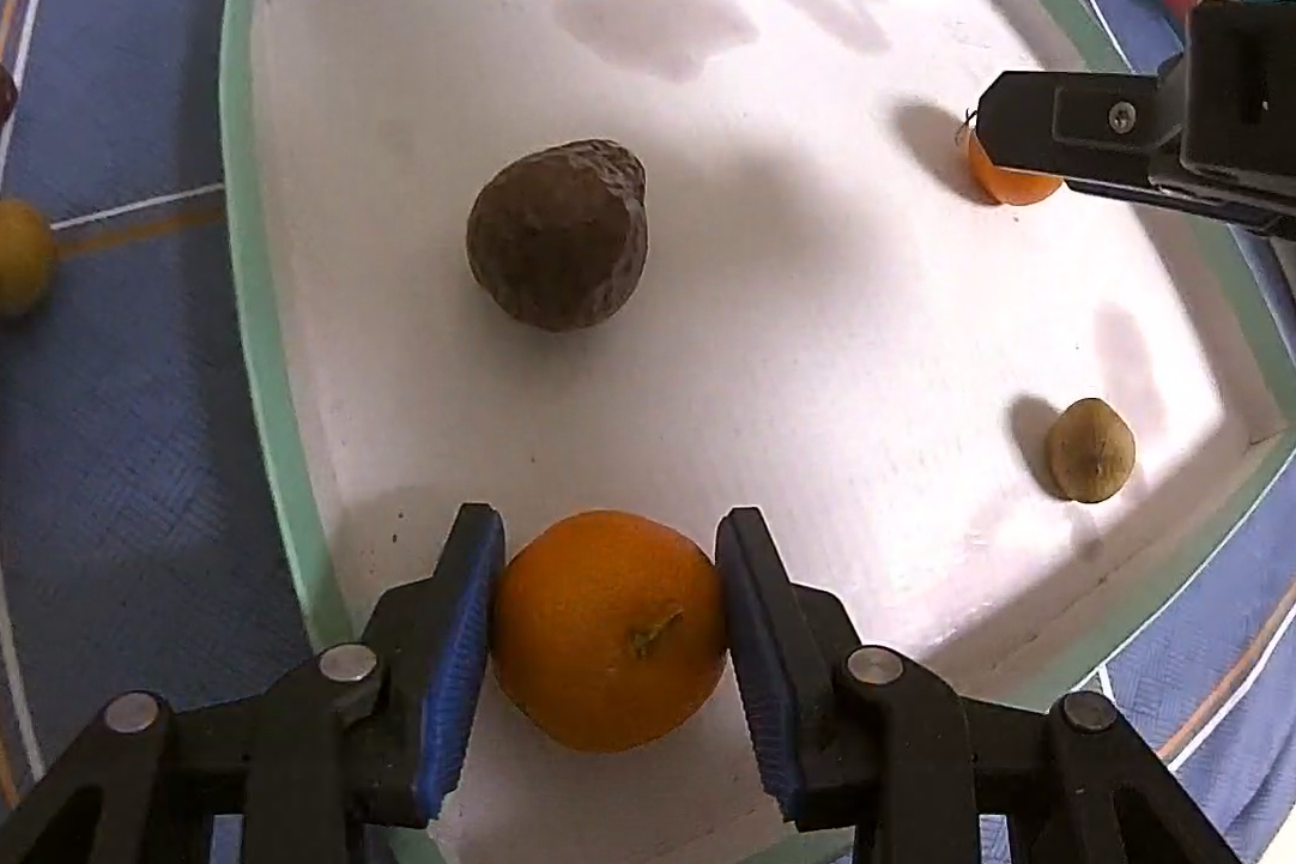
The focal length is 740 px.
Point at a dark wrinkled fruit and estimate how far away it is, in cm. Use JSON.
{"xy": [558, 230], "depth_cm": 12.8}
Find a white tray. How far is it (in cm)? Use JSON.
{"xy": [843, 344], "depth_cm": 16.4}
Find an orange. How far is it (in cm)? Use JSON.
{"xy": [604, 630], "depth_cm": 9.6}
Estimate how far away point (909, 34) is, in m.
0.226
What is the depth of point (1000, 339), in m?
0.176
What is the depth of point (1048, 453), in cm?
16.3
